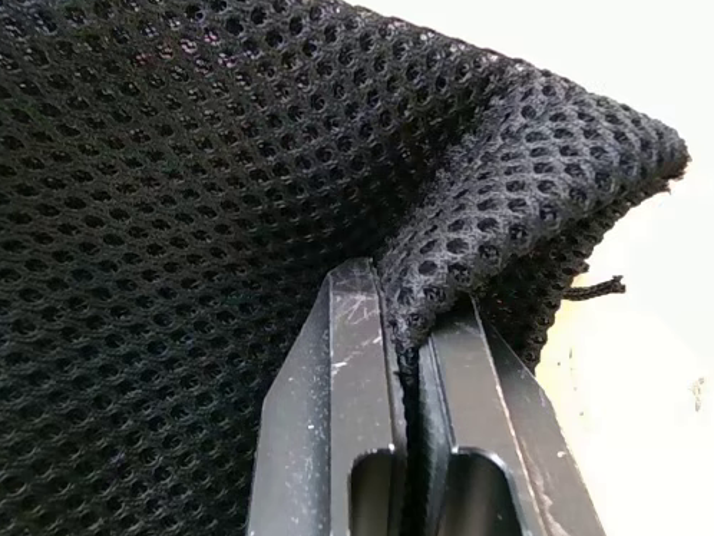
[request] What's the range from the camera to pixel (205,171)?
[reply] About 8.2cm.
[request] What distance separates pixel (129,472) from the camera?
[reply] About 8.2cm.
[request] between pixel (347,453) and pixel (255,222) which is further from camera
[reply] Pixel (255,222).
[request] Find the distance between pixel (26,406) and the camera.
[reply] About 7.4cm.
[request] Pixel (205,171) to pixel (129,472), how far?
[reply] About 4.5cm.
